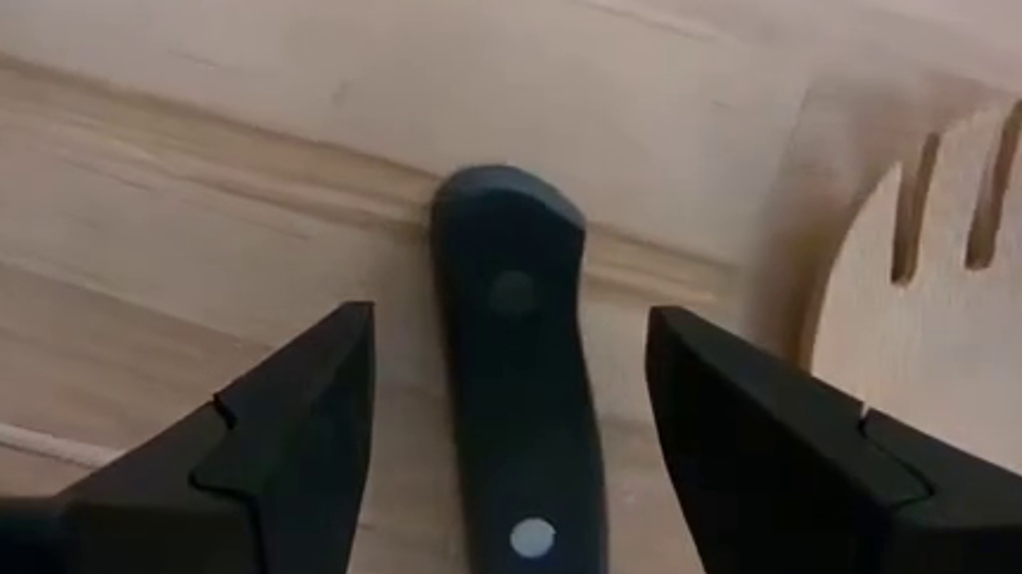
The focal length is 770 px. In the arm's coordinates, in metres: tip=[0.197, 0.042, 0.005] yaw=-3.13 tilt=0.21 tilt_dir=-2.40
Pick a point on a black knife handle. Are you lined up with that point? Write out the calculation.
Black knife handle: pixel (513, 378)
Where the gripper would land: (498, 328)
Gap right in the image ≈ 0.003 m
Gap up in the image ≈ -0.008 m
Image right, in the arm's axes = (cos(yaw), sin(yaw)) = (cos(-3.13), sin(-3.13)) = (-1.000, -0.012)
Image up, in the arm's axes = (-sin(yaw), cos(yaw)) = (0.012, -1.000)
Move = gap right × image right + gap up × image up = 0.003 × (-1.000, -0.012) + (-0.008) × (0.012, -1.000) = (-0.003, 0.008) m
New position = tip + move = (0.197, 0.042) + (-0.003, 0.008) = (0.194, 0.050) m
Length of the move = √((-0.003)² + 0.008²) = 0.009 m
Lined up (within 0.02 m)? 0.009 < 0.02, so yes
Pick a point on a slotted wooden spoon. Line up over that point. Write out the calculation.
Slotted wooden spoon: pixel (989, 288)
Where the gripper would land: (498, 328)
Gap right in the image ≈ 0.084 m
Gap up in the image ≈ 0.002 m
Image right, in the arm's axes = (cos(yaw), sin(yaw)) = (cos(-3.13), sin(-3.13)) = (-1.000, -0.012)
Image up, in the arm's axes = (-sin(yaw), cos(yaw)) = (0.012, -1.000)
Move = gap right × image right + gap up × image up = 0.084 × (-1.000, -0.012) + 0.002 × (0.012, -1.000) = (-0.084, -0.003) m
New position = tip + move = (0.197, 0.042) + (-0.084, -0.003) = (0.113, 0.039) m
Length of the move = √((-0.084)² + (-0.003)²) = 0.084 m
Already lined up (within 0.02 m)? 0.084 ≥ 0.02, so no
